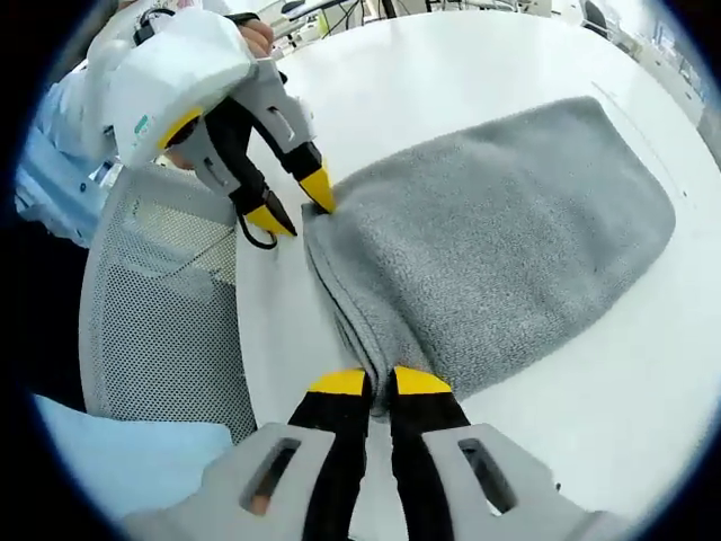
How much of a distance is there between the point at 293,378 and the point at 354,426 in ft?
0.413

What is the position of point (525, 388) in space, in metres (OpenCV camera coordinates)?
(0.102, 0.082, 0.116)

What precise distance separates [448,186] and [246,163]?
0.150 meters

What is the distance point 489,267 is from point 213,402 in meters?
0.275

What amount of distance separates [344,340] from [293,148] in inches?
5.40

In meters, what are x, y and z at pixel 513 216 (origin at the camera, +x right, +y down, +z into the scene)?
(0.101, -0.033, 0.144)

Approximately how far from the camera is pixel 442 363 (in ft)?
0.416

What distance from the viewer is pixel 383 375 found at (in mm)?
109

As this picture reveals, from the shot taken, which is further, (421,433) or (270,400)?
(270,400)

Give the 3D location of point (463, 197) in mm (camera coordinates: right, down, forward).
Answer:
(68, -47, 159)

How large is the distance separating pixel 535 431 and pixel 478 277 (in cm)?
12.2

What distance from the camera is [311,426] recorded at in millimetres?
61

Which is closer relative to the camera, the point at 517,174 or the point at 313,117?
the point at 517,174

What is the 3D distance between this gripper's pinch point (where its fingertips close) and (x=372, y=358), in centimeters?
1.6

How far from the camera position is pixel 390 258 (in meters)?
0.157

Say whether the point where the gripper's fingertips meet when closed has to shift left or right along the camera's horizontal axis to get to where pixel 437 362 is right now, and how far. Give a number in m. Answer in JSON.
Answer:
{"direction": "right", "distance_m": 0.029}

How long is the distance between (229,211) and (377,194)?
195 millimetres

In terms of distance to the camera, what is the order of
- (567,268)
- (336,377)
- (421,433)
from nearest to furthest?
(421,433), (336,377), (567,268)

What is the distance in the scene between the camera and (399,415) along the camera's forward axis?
71 millimetres

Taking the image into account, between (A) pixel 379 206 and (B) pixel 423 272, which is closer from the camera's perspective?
(B) pixel 423 272

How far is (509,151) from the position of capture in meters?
0.156

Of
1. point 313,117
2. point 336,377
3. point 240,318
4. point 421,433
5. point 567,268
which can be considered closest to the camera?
point 421,433

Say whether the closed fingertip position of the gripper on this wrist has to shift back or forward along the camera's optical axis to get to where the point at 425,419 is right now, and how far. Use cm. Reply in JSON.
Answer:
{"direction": "back", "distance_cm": 6.1}

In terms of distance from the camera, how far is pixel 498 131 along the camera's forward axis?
0.535ft

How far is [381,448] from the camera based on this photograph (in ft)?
0.433

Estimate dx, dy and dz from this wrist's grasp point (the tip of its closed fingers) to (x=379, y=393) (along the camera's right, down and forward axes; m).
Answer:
(-0.007, 0.008, -0.024)

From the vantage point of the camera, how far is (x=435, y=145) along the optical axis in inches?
6.93
